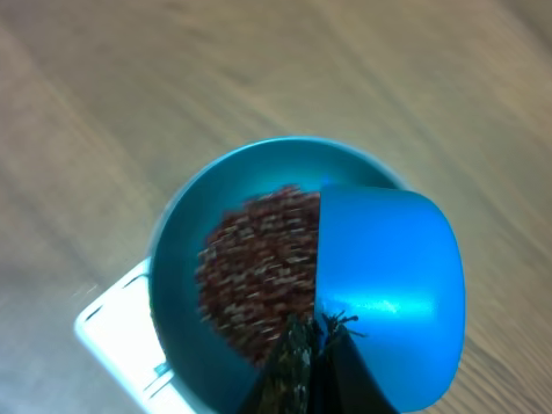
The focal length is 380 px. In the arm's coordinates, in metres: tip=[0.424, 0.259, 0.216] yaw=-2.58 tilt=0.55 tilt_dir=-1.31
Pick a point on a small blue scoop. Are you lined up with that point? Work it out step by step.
Small blue scoop: pixel (392, 291)
Going straight down, the gripper lands at: (282, 277)
Gap right in the image: about 0.022 m
Gap up in the image: about 0.011 m (as if seen from straight overhead; perspective puts the point's pixel below the landing spot)
Image right, in the arm's axes = (cos(yaw), sin(yaw)) = (cos(-2.58), sin(-2.58)) = (-0.846, -0.533)
Image up, in the arm's axes = (-sin(yaw), cos(yaw)) = (0.533, -0.846)
Move = gap right * image right + gap up * image up = 0.022 * (-0.846, -0.533) + 0.011 * (0.533, -0.846) = (-0.013, -0.021) m
Target = tip + move = (0.424, 0.259) + (-0.013, -0.021) = (0.411, 0.238) m
Distance to move = sqrt((-0.013)^2 + (-0.021)^2) = 0.025 m
Lined up (within 0.02 m)? 0.025 >= 0.02, so no
